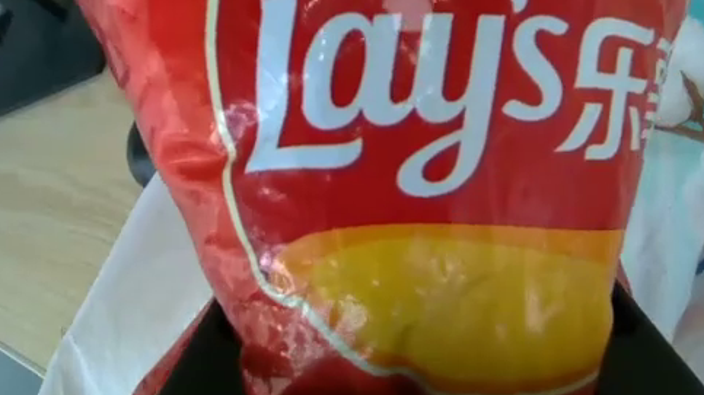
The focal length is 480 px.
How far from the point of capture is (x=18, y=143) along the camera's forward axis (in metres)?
0.528

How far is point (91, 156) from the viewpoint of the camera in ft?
1.482

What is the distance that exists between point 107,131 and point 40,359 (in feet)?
0.668

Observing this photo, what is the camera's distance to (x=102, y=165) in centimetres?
43.6

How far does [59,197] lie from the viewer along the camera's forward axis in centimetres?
44.8

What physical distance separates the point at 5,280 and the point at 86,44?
250mm

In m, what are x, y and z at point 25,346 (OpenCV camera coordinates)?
(-0.252, 0.116, 0.377)

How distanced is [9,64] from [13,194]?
0.199 m

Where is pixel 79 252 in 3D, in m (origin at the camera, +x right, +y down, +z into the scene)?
(-0.221, 0.046, 0.399)

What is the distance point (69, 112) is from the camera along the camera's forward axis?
505 millimetres

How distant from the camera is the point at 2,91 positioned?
0.574m

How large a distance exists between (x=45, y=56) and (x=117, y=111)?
0.169m

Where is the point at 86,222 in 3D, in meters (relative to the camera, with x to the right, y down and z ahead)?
(-0.222, 0.022, 0.412)

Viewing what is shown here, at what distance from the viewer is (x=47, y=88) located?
20.77 inches

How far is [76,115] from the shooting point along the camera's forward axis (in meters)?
0.496

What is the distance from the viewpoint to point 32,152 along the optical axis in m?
0.505
